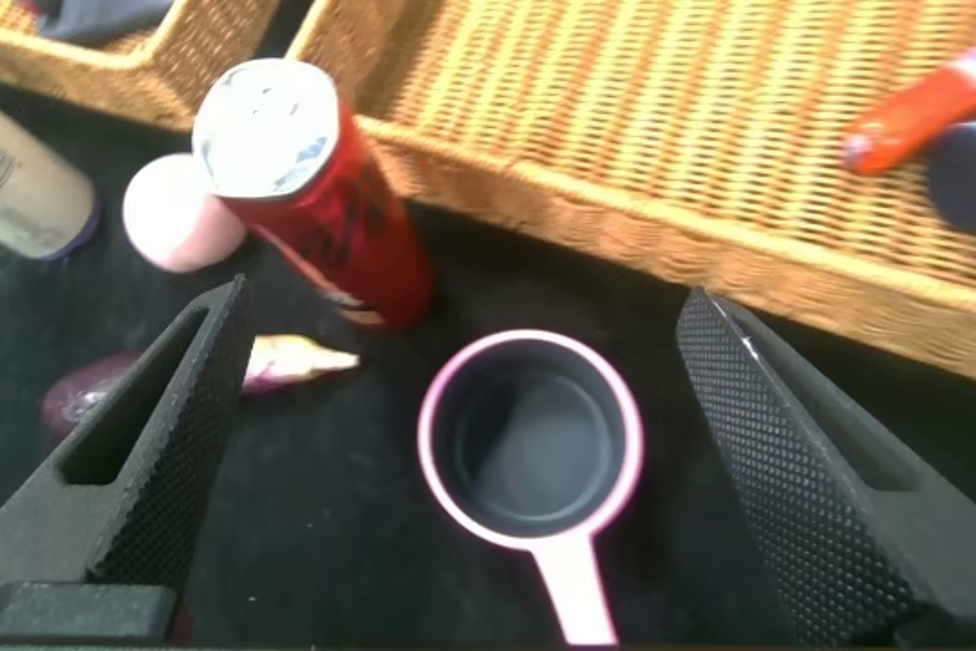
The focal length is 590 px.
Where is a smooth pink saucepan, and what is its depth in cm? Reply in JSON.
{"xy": [528, 418], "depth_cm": 29.0}
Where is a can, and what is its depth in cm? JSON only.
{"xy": [291, 170], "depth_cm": 18.4}
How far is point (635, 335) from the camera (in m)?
0.289
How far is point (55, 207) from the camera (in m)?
0.353
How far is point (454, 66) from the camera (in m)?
0.350
